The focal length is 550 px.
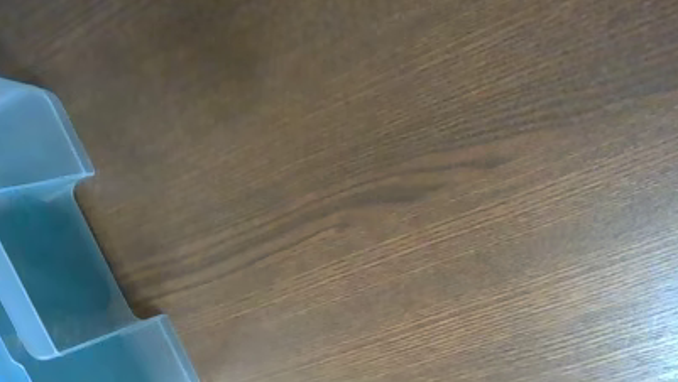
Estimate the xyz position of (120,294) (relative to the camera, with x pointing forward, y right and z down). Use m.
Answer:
(0.375, -0.147, 0.071)

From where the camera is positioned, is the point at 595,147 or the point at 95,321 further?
the point at 95,321

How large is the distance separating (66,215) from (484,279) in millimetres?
268

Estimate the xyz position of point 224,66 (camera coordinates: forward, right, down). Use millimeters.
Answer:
(345, -69, -75)

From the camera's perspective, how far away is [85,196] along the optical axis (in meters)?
0.379

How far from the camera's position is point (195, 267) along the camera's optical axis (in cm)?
36.3

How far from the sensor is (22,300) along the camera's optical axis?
266 millimetres

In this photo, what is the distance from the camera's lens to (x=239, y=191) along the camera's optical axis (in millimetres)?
350

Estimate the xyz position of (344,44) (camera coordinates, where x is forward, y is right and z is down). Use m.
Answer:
(0.325, 0.004, -0.084)

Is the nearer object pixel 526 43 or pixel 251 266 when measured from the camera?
pixel 526 43

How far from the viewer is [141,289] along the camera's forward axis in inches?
14.77

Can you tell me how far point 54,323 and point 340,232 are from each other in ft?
0.548

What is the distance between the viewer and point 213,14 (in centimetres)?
34.4

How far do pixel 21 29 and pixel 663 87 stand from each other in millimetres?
396

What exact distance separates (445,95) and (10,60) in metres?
0.290

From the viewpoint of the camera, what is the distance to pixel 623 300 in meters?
0.296

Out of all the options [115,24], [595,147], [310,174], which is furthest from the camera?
[115,24]

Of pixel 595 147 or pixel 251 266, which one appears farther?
pixel 251 266

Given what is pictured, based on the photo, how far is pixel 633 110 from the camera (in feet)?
0.942

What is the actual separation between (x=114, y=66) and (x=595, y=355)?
34.5cm

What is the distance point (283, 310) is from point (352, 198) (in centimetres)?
8.6

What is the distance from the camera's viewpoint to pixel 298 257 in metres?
0.344

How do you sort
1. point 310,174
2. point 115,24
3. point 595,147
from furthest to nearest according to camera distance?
point 115,24, point 310,174, point 595,147
